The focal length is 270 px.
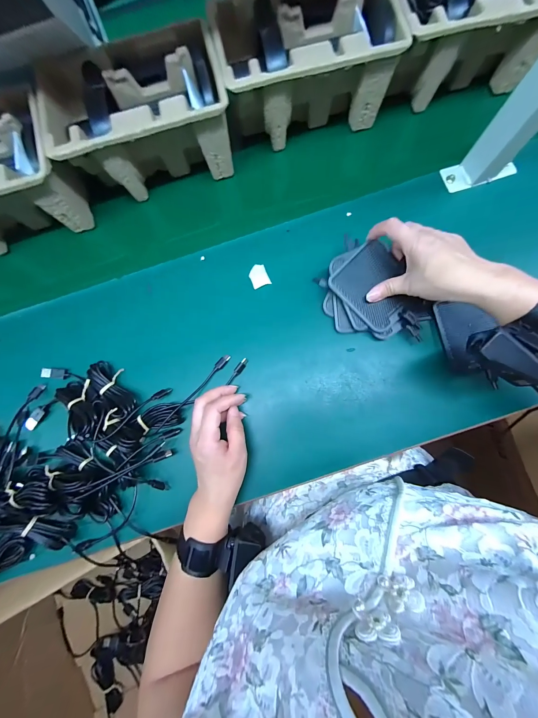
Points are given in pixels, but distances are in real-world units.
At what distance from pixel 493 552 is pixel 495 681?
0.067 m

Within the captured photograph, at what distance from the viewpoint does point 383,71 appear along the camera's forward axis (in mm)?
343

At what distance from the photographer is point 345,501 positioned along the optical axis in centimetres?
24.1

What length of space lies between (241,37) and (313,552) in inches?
23.51

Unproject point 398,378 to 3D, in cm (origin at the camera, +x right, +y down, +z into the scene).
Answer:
(16.8, 2.5, 35.3)

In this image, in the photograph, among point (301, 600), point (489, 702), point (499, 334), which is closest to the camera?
point (489, 702)

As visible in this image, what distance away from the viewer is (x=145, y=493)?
1.137 feet

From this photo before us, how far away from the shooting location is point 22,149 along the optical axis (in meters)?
0.328

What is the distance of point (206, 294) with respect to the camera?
399 mm

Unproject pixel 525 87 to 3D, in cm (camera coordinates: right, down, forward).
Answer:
(27.6, -29.2, 29.2)

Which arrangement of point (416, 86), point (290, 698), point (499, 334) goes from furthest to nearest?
point (416, 86) > point (499, 334) > point (290, 698)

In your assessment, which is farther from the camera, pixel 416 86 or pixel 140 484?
pixel 416 86

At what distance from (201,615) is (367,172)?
66.4 centimetres

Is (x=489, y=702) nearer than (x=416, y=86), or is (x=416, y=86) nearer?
(x=489, y=702)

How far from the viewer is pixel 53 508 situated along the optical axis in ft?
1.003

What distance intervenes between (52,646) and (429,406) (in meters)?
0.837

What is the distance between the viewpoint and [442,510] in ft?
0.671

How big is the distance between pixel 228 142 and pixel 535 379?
0.461 m

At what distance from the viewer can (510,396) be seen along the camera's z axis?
1.141 ft

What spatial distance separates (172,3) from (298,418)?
0.807m

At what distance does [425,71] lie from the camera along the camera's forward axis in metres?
0.372

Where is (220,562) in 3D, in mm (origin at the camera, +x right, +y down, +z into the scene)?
(-53, 225, 299)

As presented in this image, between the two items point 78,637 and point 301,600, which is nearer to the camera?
point 301,600
